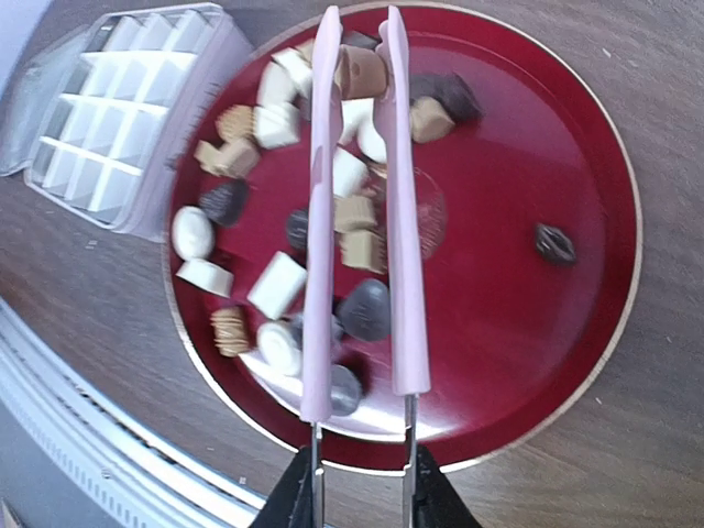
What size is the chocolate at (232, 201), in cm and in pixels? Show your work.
True span ≈ 3.2 cm
Edges: (206, 215), (248, 194)
Apparent span = √((248 − 206)² + (215 − 194)²) = 47 px
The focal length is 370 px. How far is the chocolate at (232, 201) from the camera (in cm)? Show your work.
Distance from the camera = focal length × true span ÷ apparent span = 370 × 3.2 ÷ 47 = 25.2 cm
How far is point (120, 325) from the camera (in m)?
0.27
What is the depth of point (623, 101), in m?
0.20
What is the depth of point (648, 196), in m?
0.19
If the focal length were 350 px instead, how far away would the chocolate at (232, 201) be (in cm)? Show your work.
Distance from the camera = focal length × true span ÷ apparent span = 350 × 3.2 ÷ 47 = 23.8 cm
